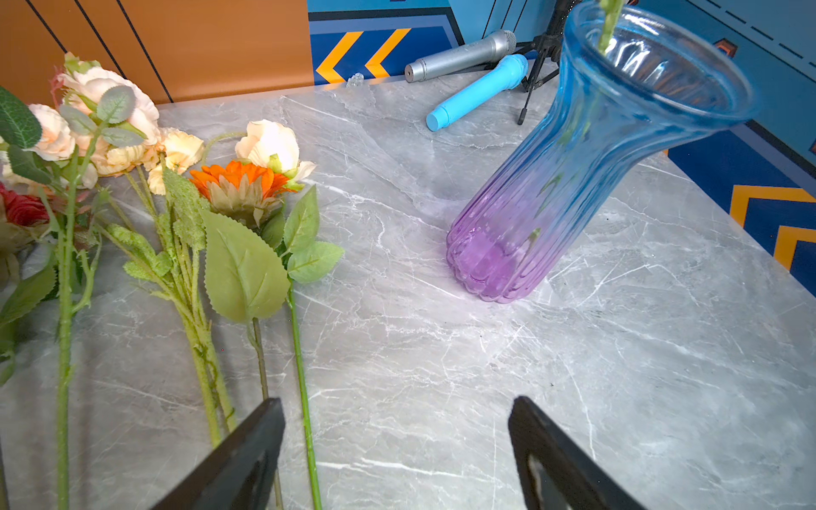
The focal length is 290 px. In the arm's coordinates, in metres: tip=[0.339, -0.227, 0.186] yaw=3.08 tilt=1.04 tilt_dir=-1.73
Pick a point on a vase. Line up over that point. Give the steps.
Vase: pixel (644, 98)
Going straight down, the gripper lands at: (365, 429)
Gap right in the image ≈ 0.104 m
Gap up in the image ≈ 0.116 m
Image right, in the arm's axes = (cos(yaw), sin(yaw)) = (cos(3.08), sin(3.08)) = (-0.998, 0.062)
Image up, in the arm's axes = (-sin(yaw), cos(yaw)) = (-0.062, -0.998)
Move = gap right × image right + gap up × image up = 0.104 × (-0.998, 0.062) + 0.116 × (-0.062, -0.998) = (-0.111, -0.109) m
Goal = tip + move = (0.339, -0.227) + (-0.111, -0.109) = (0.228, -0.336) m
Length of the move = √((-0.111)² + (-0.109)²) = 0.156 m
Lined up before the move (within 0.02 m)? 0.156 ≥ 0.02, so no
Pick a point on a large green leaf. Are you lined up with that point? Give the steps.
Large green leaf: pixel (301, 227)
Going straight down, the gripper lands at: (365, 429)
Gap right in the image ≈ -0.072 m
Gap up in the image ≈ 0.154 m
Image right, in the arm's axes = (cos(yaw), sin(yaw)) = (cos(3.08), sin(3.08)) = (-0.998, 0.062)
Image up, in the arm's axes = (-sin(yaw), cos(yaw)) = (-0.062, -0.998)
Move = gap right × image right + gap up × image up = -0.072 × (-0.998, 0.062) + 0.154 × (-0.062, -0.998) = (0.062, -0.158) m
Goal = tip + move = (0.339, -0.227) + (0.062, -0.158) = (0.401, -0.385) m
Length of the move = √(0.062² + (-0.158)²) = 0.170 m
Lined up (within 0.02 m)? 0.170 ≥ 0.02, so no
